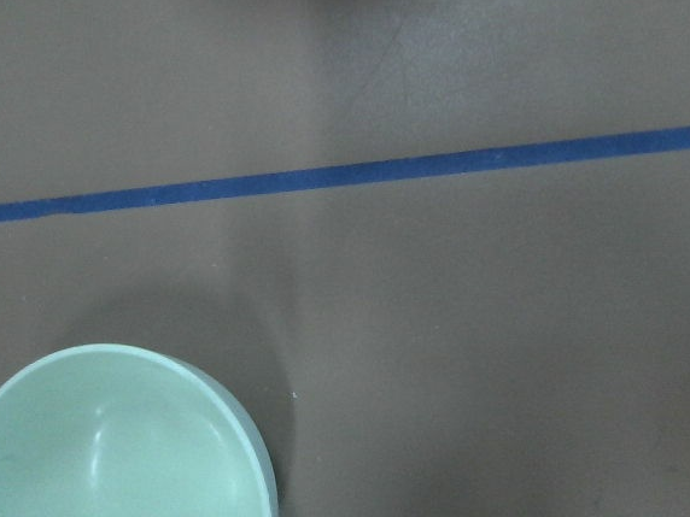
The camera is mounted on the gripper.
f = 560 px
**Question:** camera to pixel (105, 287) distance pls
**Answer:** Pixel (105, 287) sits about 282 millimetres away.

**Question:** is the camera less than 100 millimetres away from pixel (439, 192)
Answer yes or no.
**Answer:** No

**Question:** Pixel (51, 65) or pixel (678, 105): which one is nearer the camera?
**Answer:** Pixel (678, 105).

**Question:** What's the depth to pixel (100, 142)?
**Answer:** The depth is 288 millimetres.

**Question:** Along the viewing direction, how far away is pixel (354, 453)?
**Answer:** About 252 millimetres from the camera.

